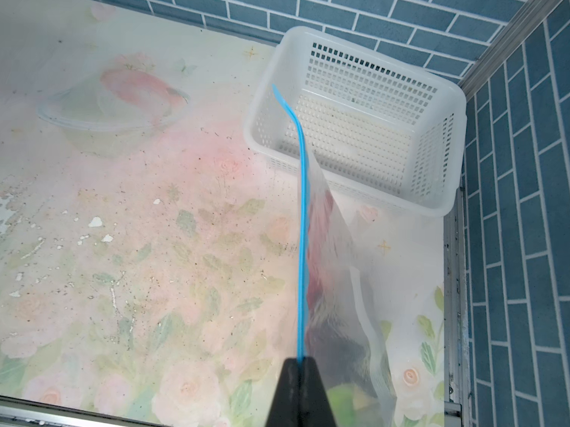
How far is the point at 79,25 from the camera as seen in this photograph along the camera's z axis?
0.587 m

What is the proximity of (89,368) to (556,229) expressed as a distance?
28.31 inches

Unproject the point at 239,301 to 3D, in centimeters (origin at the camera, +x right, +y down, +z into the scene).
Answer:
(-7.4, 13.8, 42.4)

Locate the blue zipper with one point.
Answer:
(303, 243)

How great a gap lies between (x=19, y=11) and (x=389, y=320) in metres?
0.946

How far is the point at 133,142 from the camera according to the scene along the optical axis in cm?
50.6

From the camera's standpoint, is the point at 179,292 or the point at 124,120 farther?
the point at 124,120

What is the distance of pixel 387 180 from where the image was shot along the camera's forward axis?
0.516 m

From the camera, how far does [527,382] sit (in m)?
0.354

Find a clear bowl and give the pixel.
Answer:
(111,116)

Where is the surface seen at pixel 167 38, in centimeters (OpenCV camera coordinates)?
(-25.9, -36.1, 59.6)

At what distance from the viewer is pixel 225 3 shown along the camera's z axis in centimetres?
59.1

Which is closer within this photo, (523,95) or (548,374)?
(548,374)

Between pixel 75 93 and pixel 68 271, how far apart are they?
33.1 cm

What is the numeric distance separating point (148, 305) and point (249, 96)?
42.4 cm

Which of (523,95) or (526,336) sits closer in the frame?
(526,336)

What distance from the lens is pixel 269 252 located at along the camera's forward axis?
17.88 inches

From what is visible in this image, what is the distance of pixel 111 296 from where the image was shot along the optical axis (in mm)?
415

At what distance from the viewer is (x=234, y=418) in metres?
0.370
